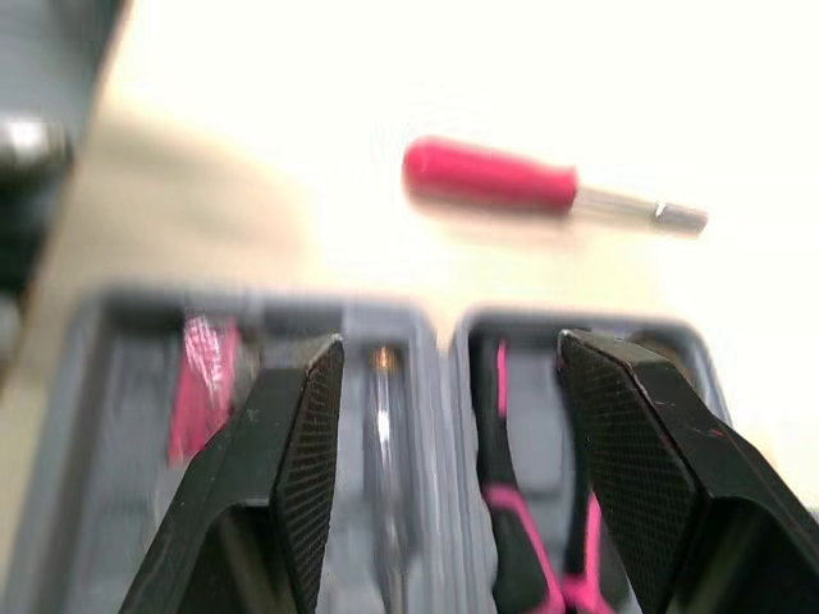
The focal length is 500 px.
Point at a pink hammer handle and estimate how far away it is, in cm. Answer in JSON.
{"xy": [442, 166], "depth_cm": 22.9}
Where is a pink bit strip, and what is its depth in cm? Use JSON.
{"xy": [499, 495], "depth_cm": 17.2}
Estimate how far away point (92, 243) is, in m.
0.18
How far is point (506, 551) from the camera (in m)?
0.17
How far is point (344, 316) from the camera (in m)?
0.18
